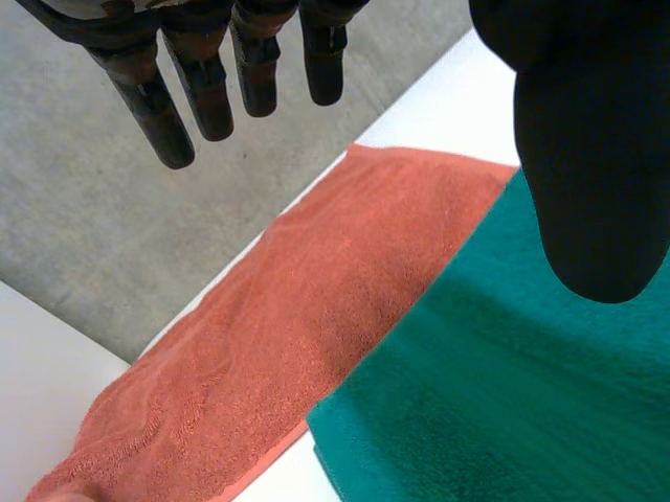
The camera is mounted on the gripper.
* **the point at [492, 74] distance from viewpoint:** 17.5 in
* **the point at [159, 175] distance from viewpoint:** 23.1 in
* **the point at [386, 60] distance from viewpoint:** 25.0 in
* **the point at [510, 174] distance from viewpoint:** 11.2 in
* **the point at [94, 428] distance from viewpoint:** 14.0 in
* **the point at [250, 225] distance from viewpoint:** 25.4 in
